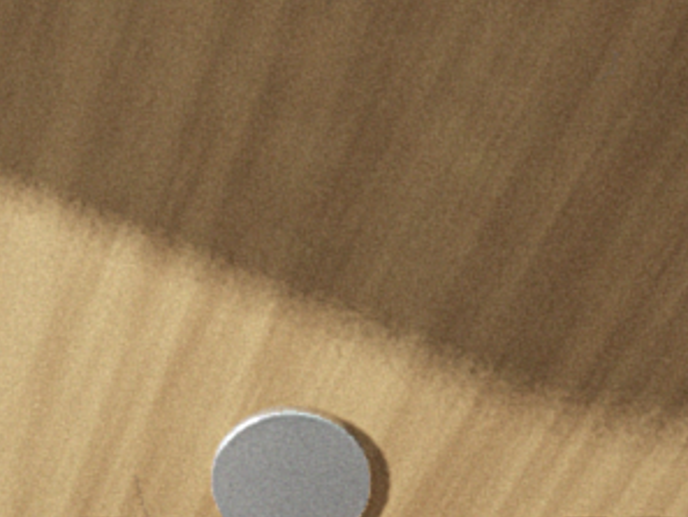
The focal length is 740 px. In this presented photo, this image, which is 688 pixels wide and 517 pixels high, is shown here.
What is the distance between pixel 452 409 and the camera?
0.335 feet

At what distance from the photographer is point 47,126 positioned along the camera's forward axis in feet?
0.28

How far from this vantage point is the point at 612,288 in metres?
0.10

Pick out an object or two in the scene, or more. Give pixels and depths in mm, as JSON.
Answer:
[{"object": "coin", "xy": [290, 478], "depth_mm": 102}]

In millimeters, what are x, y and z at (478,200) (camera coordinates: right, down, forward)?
(16, -7, 93)

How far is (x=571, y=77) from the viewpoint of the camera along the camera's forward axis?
0.09 meters

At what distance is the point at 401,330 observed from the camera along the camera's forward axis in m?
0.10

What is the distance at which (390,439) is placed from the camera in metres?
0.10

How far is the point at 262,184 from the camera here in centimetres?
9.1

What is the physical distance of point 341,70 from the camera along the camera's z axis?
0.284 feet
